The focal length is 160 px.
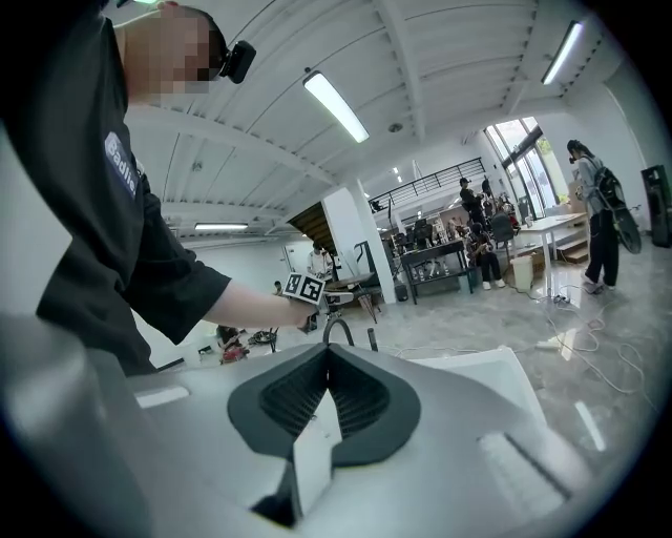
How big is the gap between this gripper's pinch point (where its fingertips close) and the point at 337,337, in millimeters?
2457

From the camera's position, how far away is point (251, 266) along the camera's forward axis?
448.7 cm

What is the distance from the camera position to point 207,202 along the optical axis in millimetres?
2434

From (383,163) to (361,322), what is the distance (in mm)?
2975

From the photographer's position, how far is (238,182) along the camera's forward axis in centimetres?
233.2

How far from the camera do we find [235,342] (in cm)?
251.5

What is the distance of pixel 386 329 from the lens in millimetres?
2080

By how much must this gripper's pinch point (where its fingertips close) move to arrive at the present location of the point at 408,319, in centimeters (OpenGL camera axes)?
(111.6, -75.3, -198.9)

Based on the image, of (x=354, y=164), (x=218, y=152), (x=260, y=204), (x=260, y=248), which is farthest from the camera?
(x=260, y=248)

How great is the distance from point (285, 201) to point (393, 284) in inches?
123.70

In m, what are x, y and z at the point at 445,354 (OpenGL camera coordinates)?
(1.045, -0.833, -1.160)

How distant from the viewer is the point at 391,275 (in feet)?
9.68

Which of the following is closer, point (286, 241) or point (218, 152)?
point (218, 152)

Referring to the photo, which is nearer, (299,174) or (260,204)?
(299,174)

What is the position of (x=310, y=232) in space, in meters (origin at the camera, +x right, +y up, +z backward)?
(-0.723, 1.032, -5.045)

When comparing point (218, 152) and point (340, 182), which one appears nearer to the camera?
point (218, 152)

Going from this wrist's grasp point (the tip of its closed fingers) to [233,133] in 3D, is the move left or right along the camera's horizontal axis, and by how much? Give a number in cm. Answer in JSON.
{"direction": "left", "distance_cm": 112.7}

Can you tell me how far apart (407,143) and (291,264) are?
4.57m

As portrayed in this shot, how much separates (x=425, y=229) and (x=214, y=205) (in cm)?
446.8

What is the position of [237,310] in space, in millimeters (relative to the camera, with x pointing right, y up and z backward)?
(-209, -102, -312)

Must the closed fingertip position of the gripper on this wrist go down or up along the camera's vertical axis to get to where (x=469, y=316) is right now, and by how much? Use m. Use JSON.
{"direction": "down", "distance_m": 0.585}

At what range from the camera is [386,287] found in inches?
118.34

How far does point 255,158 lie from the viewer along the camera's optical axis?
6.404 ft

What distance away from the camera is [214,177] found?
6.362 ft

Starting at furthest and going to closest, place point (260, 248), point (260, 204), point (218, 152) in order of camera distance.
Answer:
1. point (260, 248)
2. point (260, 204)
3. point (218, 152)

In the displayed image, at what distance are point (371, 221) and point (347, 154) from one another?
4.381 ft

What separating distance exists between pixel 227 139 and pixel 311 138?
1.17 metres
